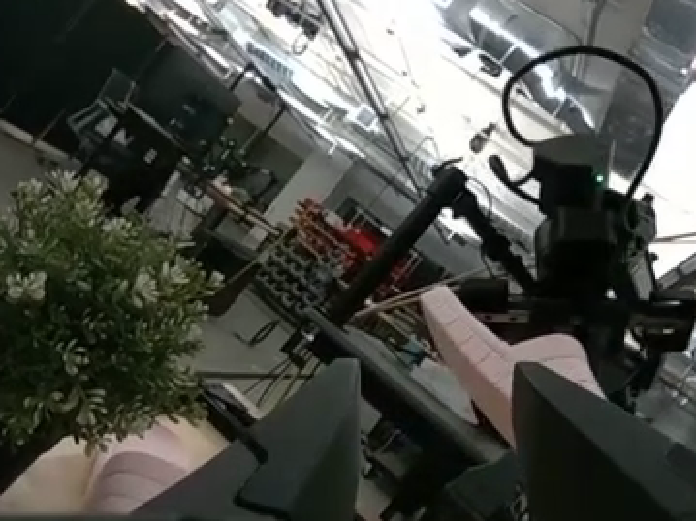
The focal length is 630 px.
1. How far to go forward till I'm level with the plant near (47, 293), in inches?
Approximately 8.9 in.
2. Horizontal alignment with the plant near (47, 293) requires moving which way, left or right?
Left.
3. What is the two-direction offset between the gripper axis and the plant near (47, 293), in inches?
7.7 in to the left, then 2.8 in down.
